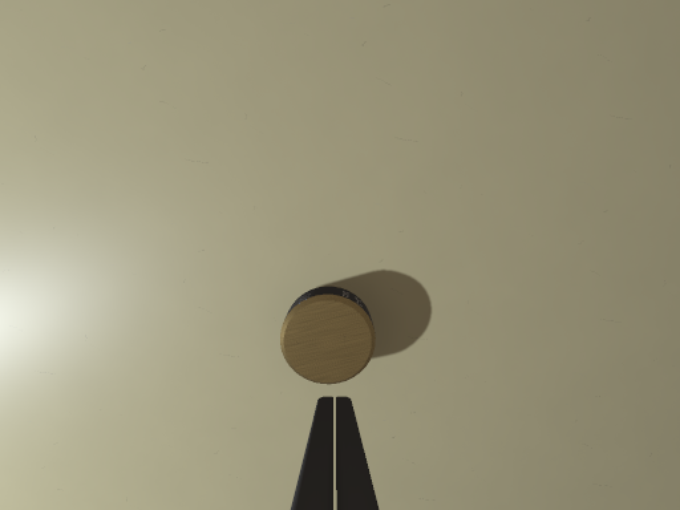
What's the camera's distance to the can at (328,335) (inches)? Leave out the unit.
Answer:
10.8
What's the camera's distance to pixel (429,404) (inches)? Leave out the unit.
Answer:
12.8
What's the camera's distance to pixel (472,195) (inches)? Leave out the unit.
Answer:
11.4
